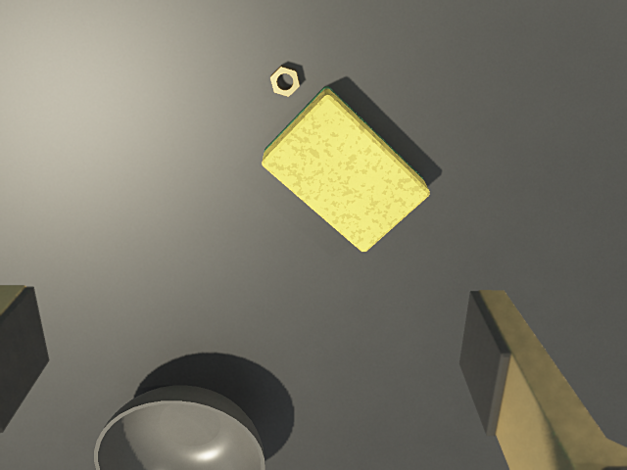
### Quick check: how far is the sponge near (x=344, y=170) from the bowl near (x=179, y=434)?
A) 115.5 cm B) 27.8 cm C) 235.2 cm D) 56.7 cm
B) 27.8 cm

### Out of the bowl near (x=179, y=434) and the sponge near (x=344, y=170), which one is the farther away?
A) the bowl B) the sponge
A) the bowl

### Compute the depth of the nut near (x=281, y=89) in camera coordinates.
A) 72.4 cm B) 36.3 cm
B) 36.3 cm

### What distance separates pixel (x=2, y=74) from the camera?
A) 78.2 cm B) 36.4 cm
B) 36.4 cm

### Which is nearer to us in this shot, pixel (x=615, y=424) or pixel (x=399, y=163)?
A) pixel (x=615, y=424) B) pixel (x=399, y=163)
B) pixel (x=399, y=163)

